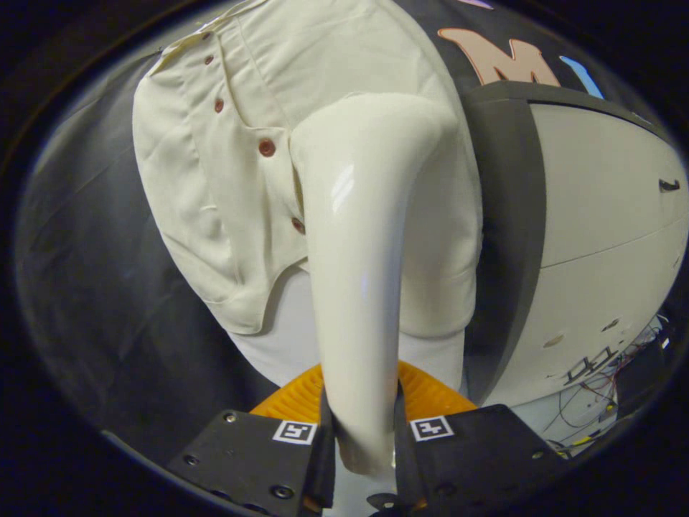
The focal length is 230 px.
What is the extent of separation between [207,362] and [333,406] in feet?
1.582

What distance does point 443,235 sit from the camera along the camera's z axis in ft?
0.486

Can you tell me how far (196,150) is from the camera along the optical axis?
0.570 feet

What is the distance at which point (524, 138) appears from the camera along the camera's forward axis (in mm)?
91

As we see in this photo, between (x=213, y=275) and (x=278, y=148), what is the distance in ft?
0.614

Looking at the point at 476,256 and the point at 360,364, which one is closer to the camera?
the point at 360,364

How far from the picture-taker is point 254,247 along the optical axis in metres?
0.206

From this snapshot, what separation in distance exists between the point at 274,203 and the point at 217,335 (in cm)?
42.5

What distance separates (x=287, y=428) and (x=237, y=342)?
0.303 meters

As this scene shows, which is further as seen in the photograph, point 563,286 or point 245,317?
point 245,317

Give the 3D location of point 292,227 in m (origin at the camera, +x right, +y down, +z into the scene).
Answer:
(-0.041, -0.028, 0.182)

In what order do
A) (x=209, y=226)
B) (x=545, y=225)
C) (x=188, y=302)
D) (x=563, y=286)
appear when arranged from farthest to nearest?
1. (x=188, y=302)
2. (x=209, y=226)
3. (x=563, y=286)
4. (x=545, y=225)

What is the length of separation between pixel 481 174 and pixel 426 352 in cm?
19.2

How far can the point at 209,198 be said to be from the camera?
19.9 cm

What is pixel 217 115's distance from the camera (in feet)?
0.487

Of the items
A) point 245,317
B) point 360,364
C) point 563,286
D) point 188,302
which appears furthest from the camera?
point 188,302

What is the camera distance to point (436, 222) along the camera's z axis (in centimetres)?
14.5

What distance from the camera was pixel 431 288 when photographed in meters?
0.166

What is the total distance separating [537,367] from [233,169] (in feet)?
1.649

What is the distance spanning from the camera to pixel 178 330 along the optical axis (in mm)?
394

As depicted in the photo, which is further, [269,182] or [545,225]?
[269,182]

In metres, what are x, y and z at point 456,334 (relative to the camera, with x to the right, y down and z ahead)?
(0.102, 0.080, 0.188)

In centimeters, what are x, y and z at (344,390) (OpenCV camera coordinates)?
(-0.1, 6.3, 8.3)
